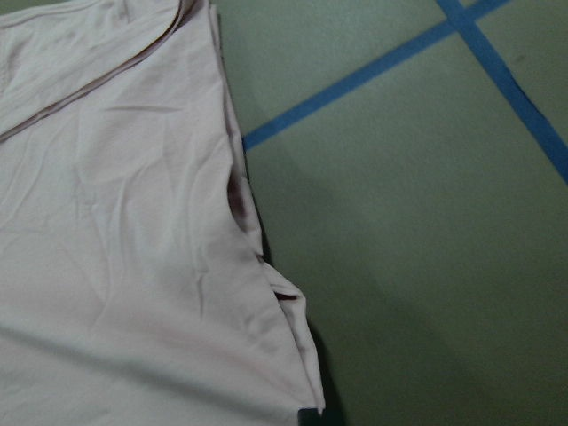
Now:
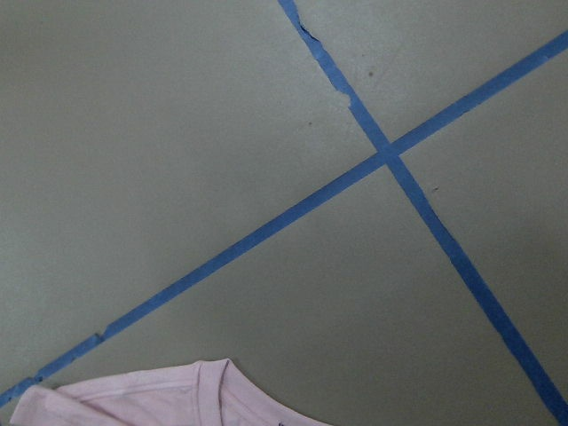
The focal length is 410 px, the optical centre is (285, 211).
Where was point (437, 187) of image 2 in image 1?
[522, 57]
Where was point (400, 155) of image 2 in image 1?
[477, 21]
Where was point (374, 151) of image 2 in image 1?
[444, 17]
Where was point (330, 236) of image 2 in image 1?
[381, 117]
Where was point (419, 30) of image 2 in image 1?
out of view
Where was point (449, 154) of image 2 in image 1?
[540, 19]
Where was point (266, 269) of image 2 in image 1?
[297, 157]
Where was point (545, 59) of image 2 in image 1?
out of view
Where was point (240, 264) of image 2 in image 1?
[264, 151]
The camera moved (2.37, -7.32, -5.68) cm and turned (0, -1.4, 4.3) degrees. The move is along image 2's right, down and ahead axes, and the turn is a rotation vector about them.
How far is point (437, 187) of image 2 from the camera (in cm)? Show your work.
In image 1: (522, 57)
Lens distortion: small
With the camera's turn undone = (522, 57) rotated by (0, 1.4, -4.3) degrees = (523, 37)
Shift in y = 37 - 187 = -150 px
Pixels from centre = 37 - 211 = -174 px
Depth = (focal length × move down - pixels from centre × move ahead) / shift = (410 × (-7.32) - (-174) × (-5.68)) / (-150) = (-3001.2 - 988.32) / (-150) = -3989.52 / (-150) = 26.6 cm
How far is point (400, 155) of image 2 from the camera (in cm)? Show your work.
In image 1: (477, 21)
Lens distortion: small
With the camera's turn undone = (477, 21) rotated by (0, 1.4, -4.3) degrees = (474, 4)
Shift in y = 4 - 155 = -151 px
Pixels from centre = 4 - 211 = -207 px
Depth = (focal length × move down - pixels from centre × move ahead) / shift = (410 × (-7.32) - (-207) × (-5.68)) / (-151) = (-3001.2 - 1175.76) / (-151) = -4176.96 / (-151) = 27.7 cm
